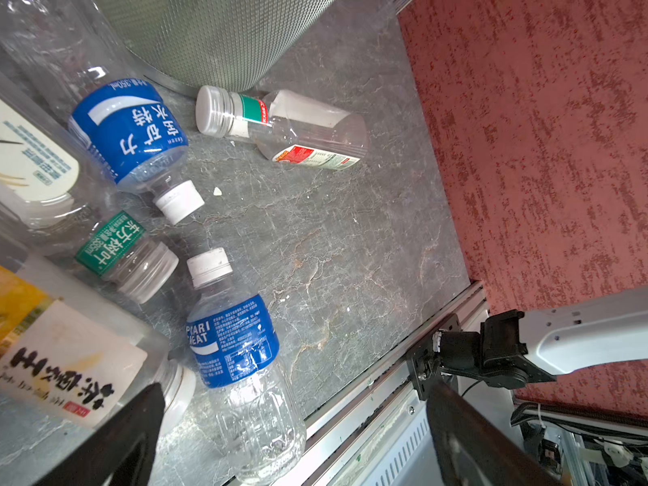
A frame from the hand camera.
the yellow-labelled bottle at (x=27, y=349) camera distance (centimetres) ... 11.5
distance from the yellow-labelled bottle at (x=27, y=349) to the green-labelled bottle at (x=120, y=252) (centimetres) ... 6.1
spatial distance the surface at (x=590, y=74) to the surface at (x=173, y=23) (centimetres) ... 73.4
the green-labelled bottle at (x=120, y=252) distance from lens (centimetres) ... 15.7
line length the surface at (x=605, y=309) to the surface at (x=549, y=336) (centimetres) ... 5.6
